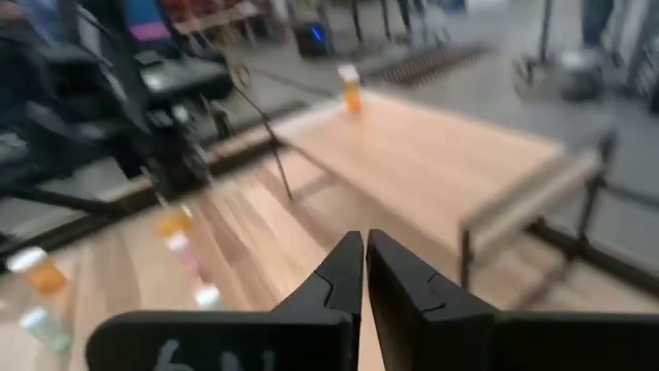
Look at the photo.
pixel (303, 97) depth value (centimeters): 378.4
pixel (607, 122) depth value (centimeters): 222.2
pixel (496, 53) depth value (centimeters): 378.2
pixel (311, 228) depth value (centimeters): 55.1
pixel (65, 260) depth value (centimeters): 60.4
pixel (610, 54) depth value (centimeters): 282.2
